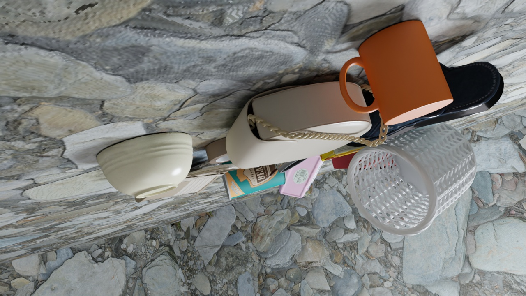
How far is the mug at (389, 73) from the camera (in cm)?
44.1
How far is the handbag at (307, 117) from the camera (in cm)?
58.9
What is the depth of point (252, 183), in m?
0.883
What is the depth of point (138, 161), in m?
0.565
